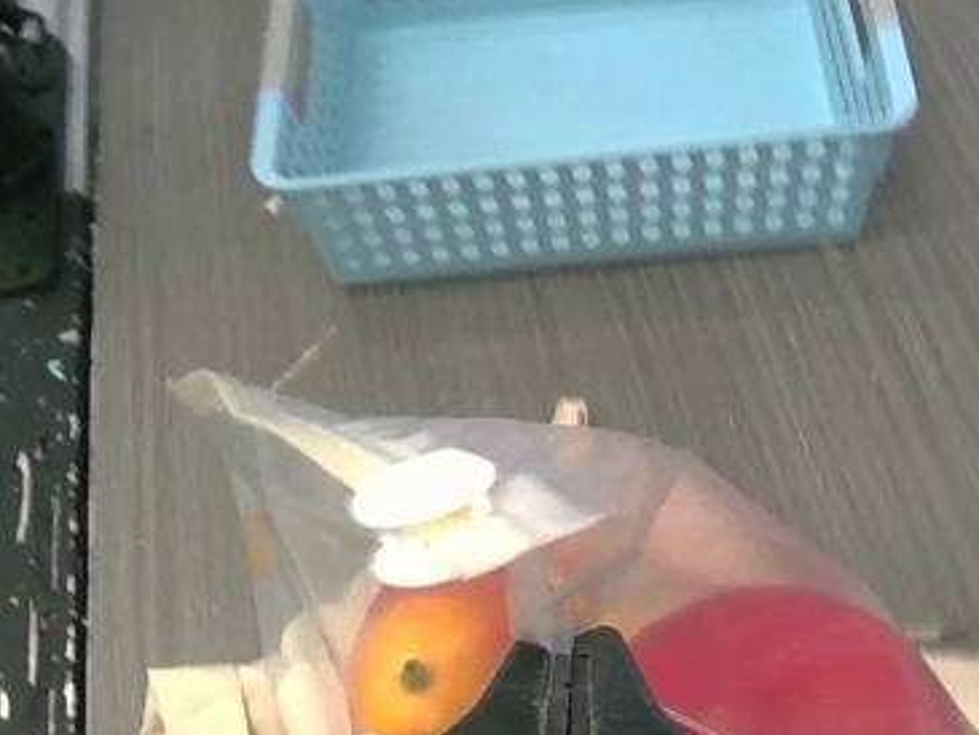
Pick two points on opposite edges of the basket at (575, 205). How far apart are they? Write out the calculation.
Real size ~ 29.7 cm
Edge pixels: (260, 93), (903, 35)
Size in pixels = sqrt((903 - 260)**2 + (93 - 35)**2) = 646 px
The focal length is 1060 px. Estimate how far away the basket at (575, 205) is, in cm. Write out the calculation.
Distance = focal length * real size / size in pixels = 1060 * 29.7 / 646 = 48.7 cm
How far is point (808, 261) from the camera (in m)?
0.52
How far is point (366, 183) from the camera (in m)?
0.46
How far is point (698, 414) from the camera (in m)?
0.49
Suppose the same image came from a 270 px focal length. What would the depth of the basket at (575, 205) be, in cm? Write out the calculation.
Distance = focal length * real size / size in pixels = 270 * 29.7 / 646 = 12.4 cm
